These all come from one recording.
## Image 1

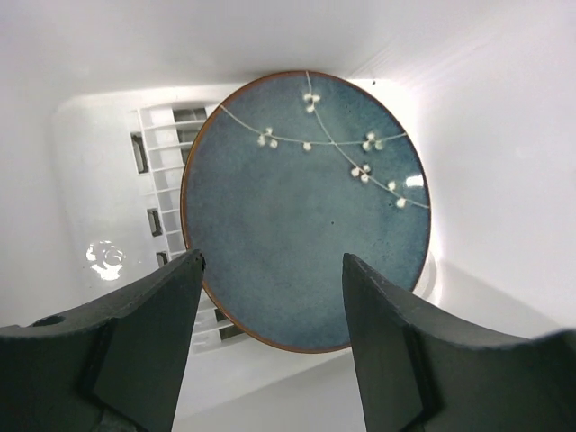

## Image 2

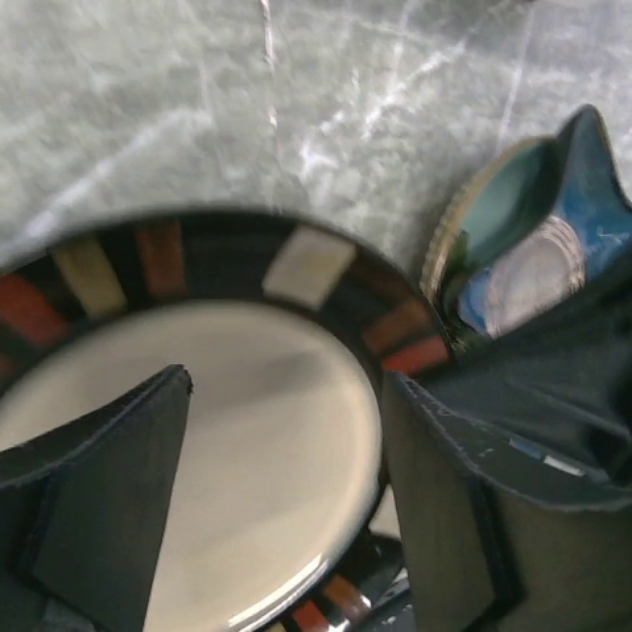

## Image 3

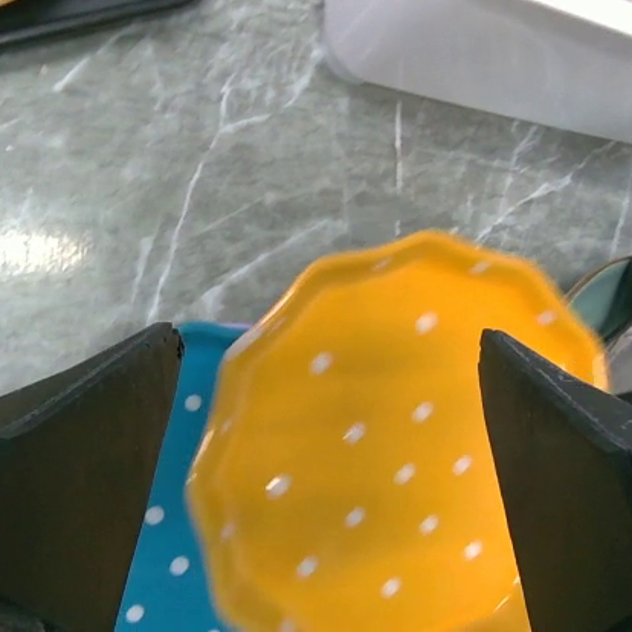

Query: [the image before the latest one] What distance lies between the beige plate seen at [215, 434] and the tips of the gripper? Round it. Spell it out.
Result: six centimetres
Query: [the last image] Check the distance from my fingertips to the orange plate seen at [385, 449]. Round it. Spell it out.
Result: thirteen centimetres
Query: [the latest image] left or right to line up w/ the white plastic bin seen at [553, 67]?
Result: right
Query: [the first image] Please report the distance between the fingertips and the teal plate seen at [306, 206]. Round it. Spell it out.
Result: fourteen centimetres
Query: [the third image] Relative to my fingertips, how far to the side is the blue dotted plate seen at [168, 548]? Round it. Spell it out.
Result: eight centimetres to the left
